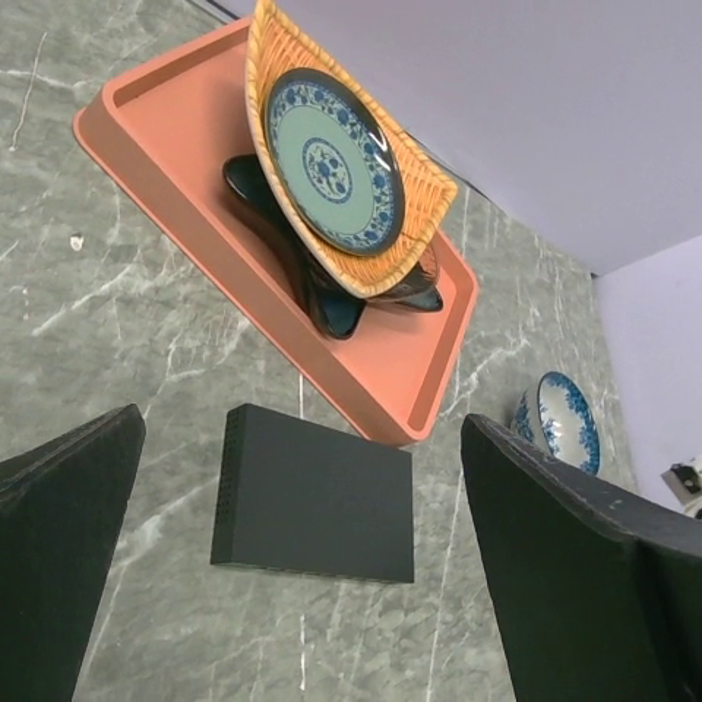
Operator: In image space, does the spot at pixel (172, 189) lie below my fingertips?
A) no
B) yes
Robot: A
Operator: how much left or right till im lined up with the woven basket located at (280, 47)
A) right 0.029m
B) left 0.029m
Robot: B
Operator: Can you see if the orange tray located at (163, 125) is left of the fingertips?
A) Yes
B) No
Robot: A
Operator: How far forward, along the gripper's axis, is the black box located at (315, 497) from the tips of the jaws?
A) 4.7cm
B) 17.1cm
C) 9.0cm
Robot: C
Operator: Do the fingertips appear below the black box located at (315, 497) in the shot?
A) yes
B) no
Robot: B
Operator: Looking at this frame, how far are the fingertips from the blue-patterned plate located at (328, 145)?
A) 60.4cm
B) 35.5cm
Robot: B
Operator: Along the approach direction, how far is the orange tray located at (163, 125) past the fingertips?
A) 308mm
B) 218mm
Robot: A
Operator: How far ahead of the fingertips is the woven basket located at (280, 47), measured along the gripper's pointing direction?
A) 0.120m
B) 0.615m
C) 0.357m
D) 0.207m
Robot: C
